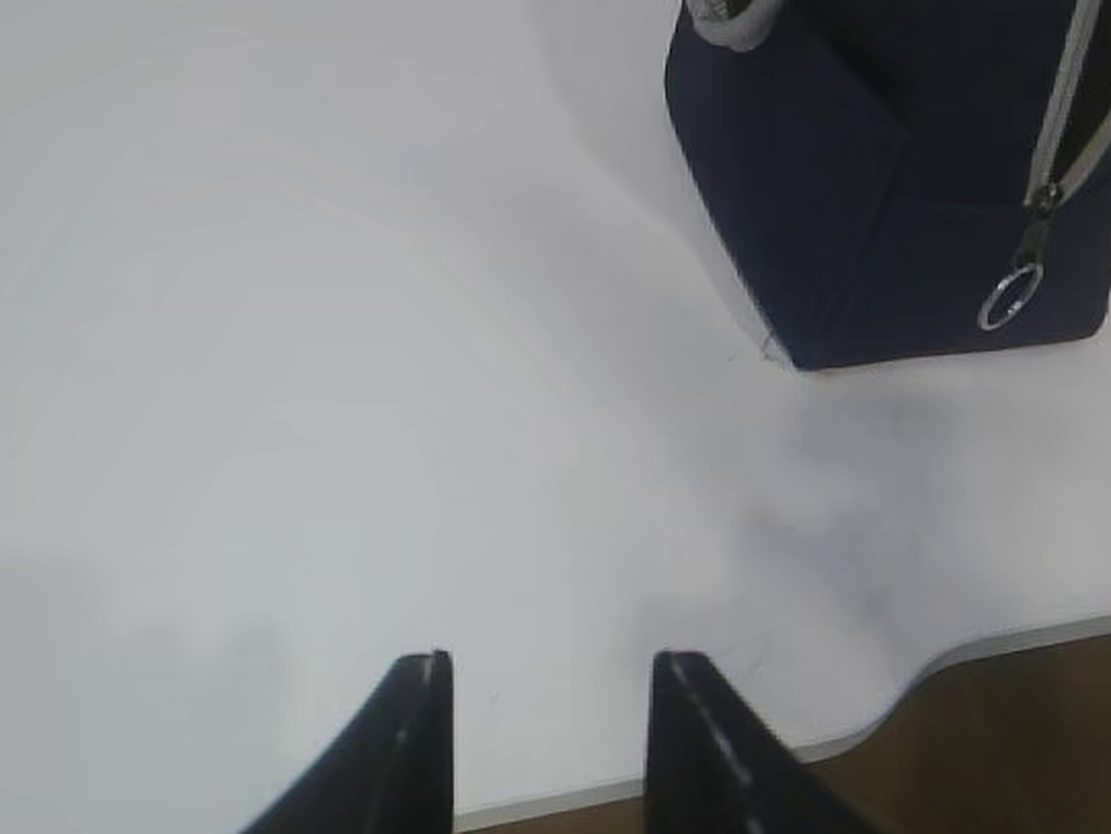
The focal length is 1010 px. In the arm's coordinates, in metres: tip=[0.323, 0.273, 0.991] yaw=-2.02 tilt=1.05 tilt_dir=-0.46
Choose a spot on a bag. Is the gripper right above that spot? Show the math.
Bag: pixel (863, 183)
Spot straight below the gripper: below the picture
Gap right in the picture ≈ 0.123 m
Gap up in the picture ≈ 0.278 m
Picture right, in the arm's axes = (cos(yaw), sin(yaw)) = (cos(-2.02), sin(-2.02)) = (-0.434, -0.901)
Picture up, in the arm's axes = (-sin(yaw), cos(yaw)) = (0.901, -0.434)
Move = gap right · picture right + gap up · picture up = 0.123 · (-0.434, -0.901) + 0.278 · (0.901, -0.434) = (0.197, -0.231) m
New position = tip + move = (0.323, 0.273) + (0.197, -0.231) = (0.520, 0.042) m
Distance to move = √(0.197² + (-0.231)²) = 0.304 m
Lined up (within 0.02 m)? 0.304 ≥ 0.02, so no
